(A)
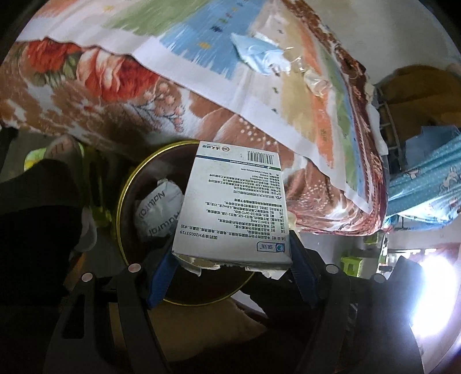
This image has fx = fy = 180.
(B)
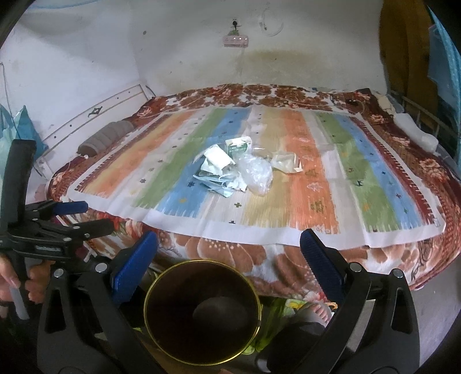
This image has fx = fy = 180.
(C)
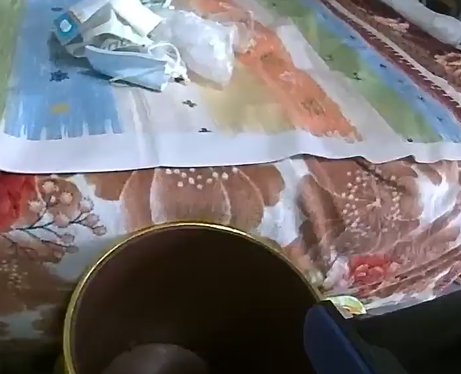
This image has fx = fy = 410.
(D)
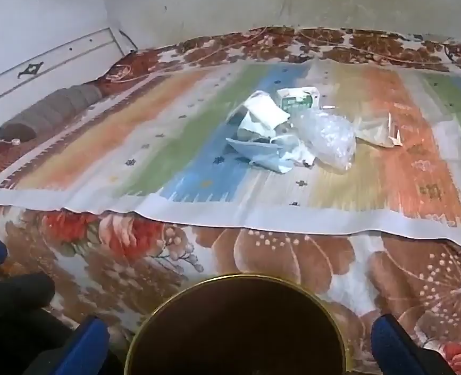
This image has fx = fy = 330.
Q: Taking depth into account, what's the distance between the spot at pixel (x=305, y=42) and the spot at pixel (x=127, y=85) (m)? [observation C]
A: 0.415 m
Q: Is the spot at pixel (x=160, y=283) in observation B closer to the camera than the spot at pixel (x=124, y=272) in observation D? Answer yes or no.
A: Yes
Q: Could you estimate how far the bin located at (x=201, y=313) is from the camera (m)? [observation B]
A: 0.461 m
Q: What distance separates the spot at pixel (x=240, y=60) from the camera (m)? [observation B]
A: 1.095 m
